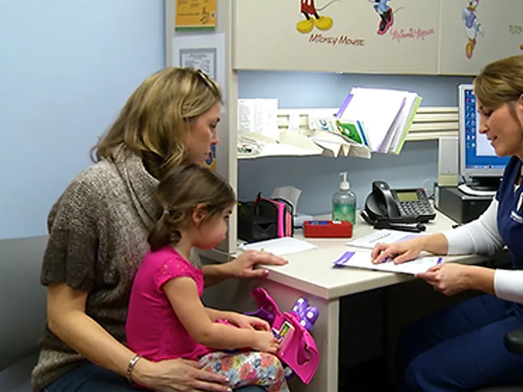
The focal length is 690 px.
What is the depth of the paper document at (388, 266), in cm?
181.6
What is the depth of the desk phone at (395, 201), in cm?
233.4
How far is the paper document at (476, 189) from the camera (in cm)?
238.5
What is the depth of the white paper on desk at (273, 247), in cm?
198.4
